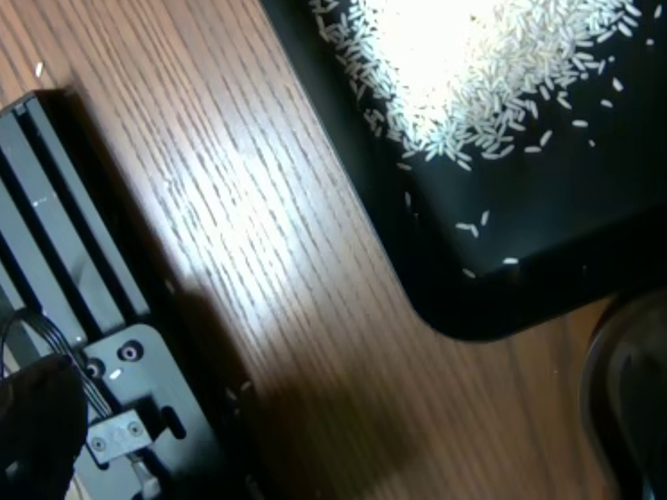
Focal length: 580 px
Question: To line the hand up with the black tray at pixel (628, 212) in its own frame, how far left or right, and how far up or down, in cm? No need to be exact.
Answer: You'd move 11 centimeters right and 4 centimeters down.

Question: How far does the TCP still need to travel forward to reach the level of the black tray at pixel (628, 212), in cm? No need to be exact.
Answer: 13 centimeters along the approach axis.

